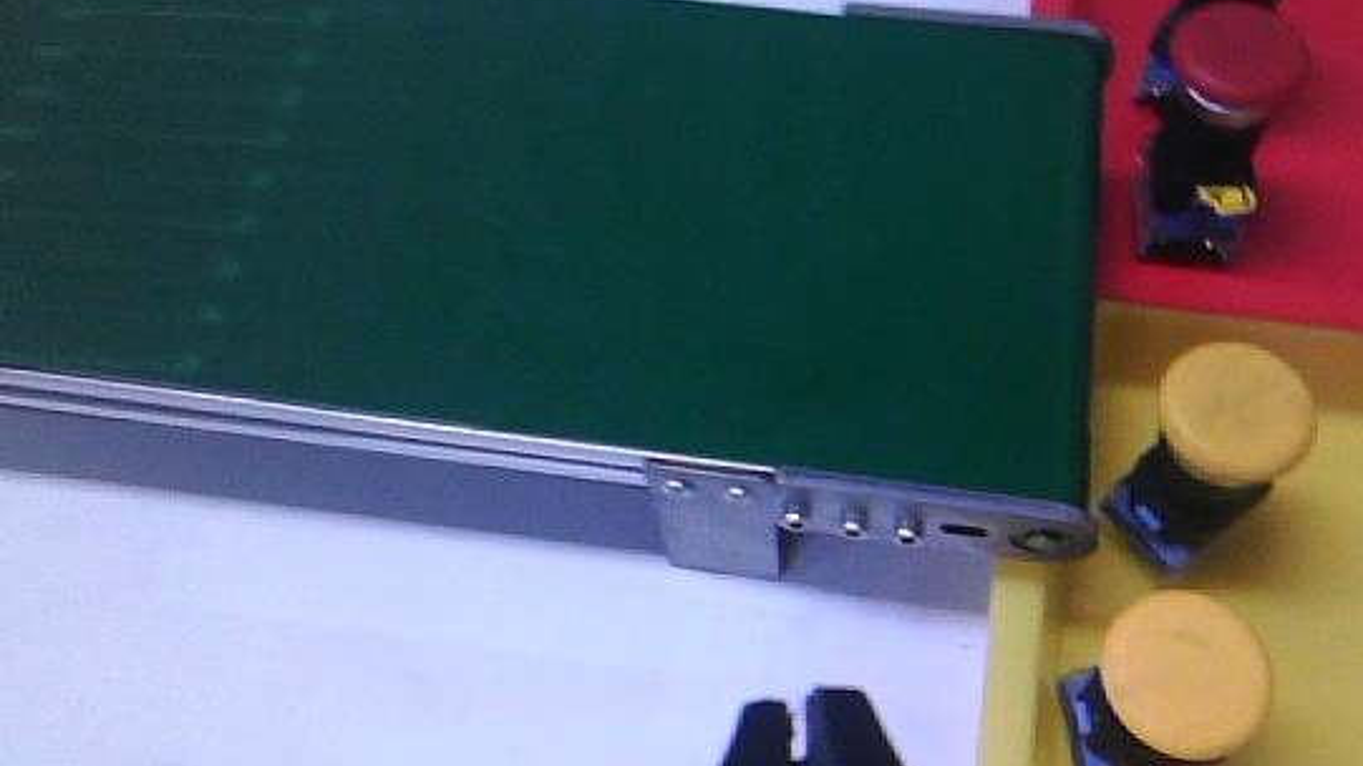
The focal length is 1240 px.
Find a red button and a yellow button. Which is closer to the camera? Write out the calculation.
Red button: at (1240, 56), depth ≈ 35.0 cm
Yellow button: at (1185, 666), depth ≈ 27.7 cm
Depths: 27.7 < 35.0
Closer: yellow button
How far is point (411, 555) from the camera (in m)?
0.372
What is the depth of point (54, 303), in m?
0.329
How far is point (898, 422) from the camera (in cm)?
31.2
